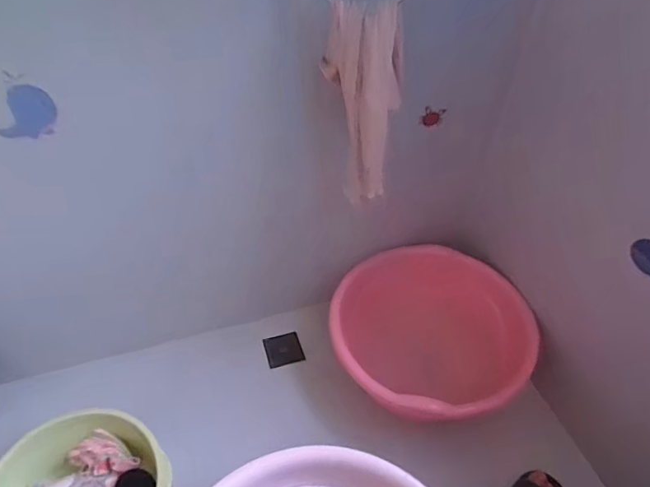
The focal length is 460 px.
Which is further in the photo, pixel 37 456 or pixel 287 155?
pixel 287 155

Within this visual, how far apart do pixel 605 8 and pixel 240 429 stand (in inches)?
51.59

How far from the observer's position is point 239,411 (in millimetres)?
1330

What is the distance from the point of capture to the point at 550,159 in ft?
3.491

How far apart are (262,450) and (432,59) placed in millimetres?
1156

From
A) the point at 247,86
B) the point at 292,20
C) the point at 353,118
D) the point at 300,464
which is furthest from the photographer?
the point at 247,86

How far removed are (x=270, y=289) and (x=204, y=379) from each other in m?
0.341

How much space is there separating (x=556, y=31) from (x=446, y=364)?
0.748 meters

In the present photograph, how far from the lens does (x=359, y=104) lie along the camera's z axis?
812mm

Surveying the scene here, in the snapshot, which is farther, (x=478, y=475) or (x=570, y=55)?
(x=478, y=475)

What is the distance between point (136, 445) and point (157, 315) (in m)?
0.459

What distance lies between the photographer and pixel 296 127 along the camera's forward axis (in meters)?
1.228

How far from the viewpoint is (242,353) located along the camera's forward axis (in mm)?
1360

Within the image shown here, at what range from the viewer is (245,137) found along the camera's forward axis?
1.257 m

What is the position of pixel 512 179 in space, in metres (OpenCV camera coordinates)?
(0.449, -0.148, 1.146)

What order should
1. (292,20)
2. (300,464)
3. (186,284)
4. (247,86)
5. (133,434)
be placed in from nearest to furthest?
1. (300,464)
2. (133,434)
3. (292,20)
4. (247,86)
5. (186,284)

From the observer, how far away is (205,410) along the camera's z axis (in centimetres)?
132.4

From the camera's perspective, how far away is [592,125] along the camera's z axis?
98.2 centimetres

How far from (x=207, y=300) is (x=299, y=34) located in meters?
0.755

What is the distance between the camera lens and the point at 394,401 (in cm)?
91.2

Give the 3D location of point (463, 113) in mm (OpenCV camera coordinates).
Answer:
(333, -310, 1168)

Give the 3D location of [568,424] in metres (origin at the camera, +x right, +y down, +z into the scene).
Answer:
(0.572, 0.431, 1.074)

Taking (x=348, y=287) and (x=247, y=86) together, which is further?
(x=247, y=86)
